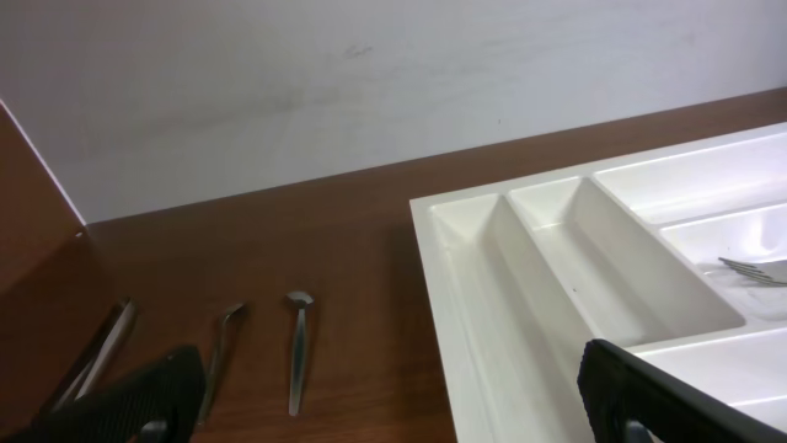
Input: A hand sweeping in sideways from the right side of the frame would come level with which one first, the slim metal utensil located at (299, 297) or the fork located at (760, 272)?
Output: the fork
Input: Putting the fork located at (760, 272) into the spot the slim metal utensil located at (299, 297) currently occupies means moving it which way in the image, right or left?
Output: left
